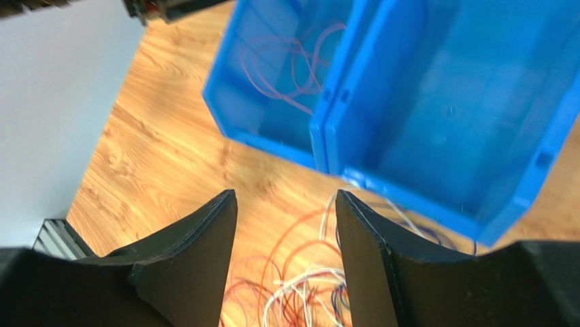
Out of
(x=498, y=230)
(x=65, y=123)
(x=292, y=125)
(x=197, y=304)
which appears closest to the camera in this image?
(x=197, y=304)

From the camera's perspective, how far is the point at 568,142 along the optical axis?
0.858ft

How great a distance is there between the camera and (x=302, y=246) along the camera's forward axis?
36.1 cm

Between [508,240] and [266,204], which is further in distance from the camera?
[266,204]

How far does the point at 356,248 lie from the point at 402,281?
0.133ft

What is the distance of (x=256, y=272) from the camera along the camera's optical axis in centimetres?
38.6

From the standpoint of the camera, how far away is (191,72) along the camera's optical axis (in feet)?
1.66

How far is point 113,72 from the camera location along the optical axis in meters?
0.62

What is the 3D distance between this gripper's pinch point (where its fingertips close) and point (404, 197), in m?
0.16

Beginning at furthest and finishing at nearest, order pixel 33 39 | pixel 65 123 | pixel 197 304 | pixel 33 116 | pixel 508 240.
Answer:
pixel 65 123 → pixel 33 116 → pixel 33 39 → pixel 508 240 → pixel 197 304

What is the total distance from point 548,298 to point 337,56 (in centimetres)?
25.0

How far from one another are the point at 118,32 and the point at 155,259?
0.69 metres

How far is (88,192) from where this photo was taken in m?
0.59

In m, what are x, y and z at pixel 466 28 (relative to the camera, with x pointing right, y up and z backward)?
(0.193, 0.142, -0.312)

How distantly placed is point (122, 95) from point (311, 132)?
1.613 ft

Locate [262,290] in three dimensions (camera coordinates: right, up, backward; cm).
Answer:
(-3.1, -16.7, -37.8)

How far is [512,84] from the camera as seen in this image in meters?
0.28

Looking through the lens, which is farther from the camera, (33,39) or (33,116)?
(33,116)

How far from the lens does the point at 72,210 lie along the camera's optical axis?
608mm

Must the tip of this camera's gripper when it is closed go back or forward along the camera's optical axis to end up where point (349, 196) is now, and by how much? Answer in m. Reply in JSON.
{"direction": "back", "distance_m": 0.023}

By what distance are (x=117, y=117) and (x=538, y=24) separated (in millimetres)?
658

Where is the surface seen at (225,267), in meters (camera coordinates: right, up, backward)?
(-0.025, -0.044, -0.120)

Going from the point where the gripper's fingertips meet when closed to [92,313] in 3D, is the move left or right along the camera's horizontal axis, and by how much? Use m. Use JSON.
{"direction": "left", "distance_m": 0.030}

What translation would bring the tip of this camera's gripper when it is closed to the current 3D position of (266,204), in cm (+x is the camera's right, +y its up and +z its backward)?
(-2.6, -4.0, -24.6)

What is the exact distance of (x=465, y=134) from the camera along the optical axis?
0.973ft

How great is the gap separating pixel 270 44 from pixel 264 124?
0.10 m
